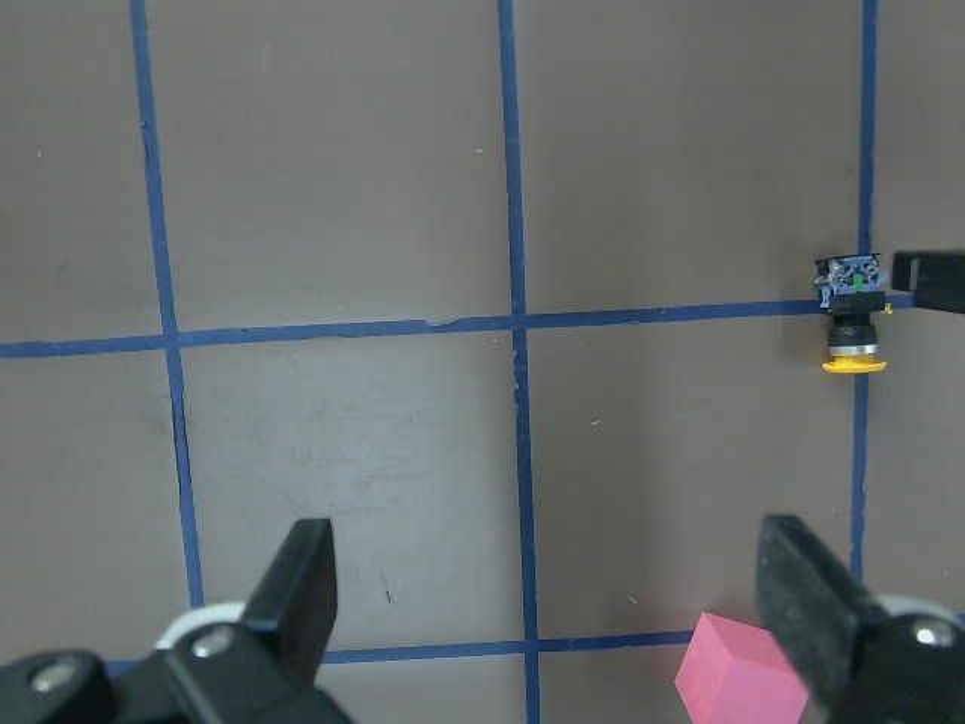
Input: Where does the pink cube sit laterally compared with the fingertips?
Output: I'd say 137mm right.
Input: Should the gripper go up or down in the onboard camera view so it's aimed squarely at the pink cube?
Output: Down from the camera's view.
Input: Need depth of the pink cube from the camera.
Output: The camera is 452mm from the pink cube.
